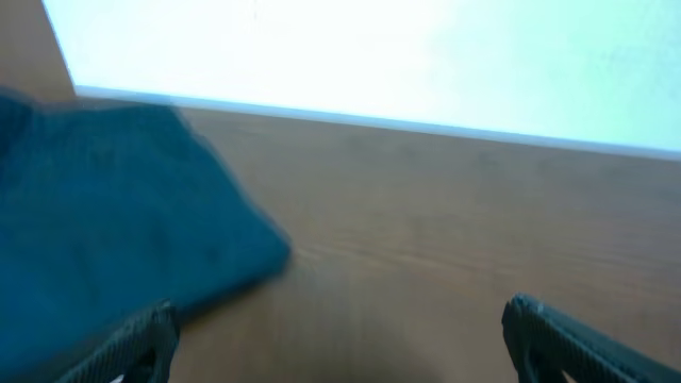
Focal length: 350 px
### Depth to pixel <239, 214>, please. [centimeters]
approximately 28.9 centimeters

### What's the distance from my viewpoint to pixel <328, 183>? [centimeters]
approximately 44.2 centimeters

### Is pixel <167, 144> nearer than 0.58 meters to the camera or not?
yes

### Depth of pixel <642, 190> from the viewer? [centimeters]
approximately 48.8 centimeters

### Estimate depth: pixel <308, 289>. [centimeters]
approximately 30.2 centimeters

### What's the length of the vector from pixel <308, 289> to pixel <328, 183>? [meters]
approximately 0.170 meters

